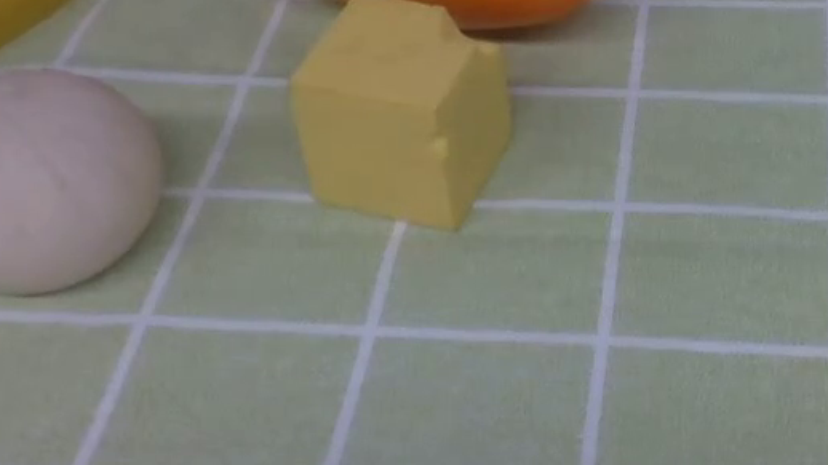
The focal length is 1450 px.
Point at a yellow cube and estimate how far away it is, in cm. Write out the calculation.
Position in the image: (400, 85)
Edges: (291, 87), (510, 132)
Size in the image = √((510 − 291)² + (132 − 87)²) = 224 px
Physical size ≈ 5.1 cm
Depth = focal length × physical size / size in the image = 1450 × 5.1 / 224 = 33.0 cm
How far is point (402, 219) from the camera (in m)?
0.322
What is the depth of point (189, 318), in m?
0.305
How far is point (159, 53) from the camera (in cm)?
37.4
